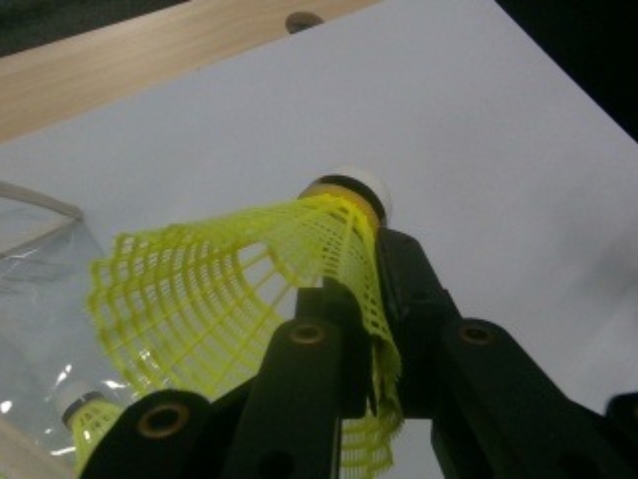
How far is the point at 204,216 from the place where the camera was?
363 mm

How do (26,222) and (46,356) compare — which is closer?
(46,356)

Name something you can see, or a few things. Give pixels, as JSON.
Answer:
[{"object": "shuttlecock", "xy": [232, 290]}]

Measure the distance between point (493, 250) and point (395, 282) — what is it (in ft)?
1.18

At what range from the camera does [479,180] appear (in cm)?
44.0

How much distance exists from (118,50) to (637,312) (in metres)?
0.58

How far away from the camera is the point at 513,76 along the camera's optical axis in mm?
510

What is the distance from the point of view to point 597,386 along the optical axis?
1.255 ft

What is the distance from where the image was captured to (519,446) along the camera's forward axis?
0.160 feet

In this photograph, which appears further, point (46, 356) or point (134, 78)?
point (134, 78)

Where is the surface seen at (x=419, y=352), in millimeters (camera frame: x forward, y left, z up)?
(77, -18, -20)

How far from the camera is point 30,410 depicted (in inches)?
11.30

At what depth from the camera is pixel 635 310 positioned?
421mm

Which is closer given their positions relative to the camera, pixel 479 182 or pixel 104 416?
pixel 104 416

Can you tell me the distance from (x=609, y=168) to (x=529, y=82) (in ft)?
0.45

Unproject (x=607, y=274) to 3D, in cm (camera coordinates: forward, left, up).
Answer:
(43.0, -29.2, -3.5)

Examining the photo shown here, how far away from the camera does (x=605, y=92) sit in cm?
67.3

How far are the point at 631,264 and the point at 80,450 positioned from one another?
0.51m
